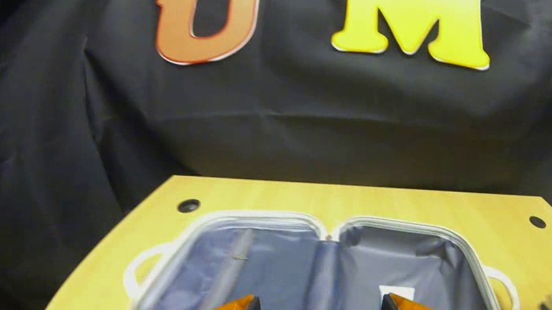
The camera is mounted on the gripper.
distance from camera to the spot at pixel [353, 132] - 53.6 cm
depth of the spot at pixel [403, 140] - 51.3 cm
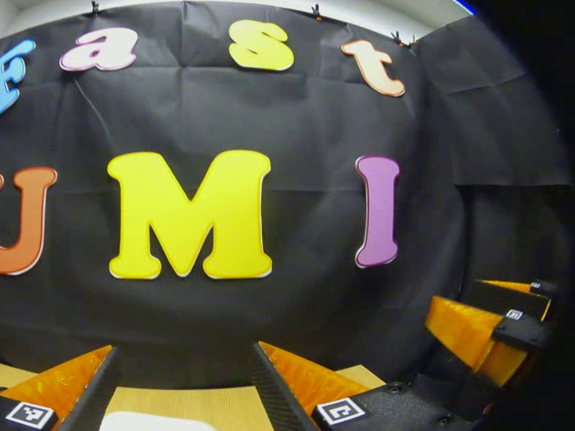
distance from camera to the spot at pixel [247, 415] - 42.9 cm
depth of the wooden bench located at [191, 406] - 42.8 cm
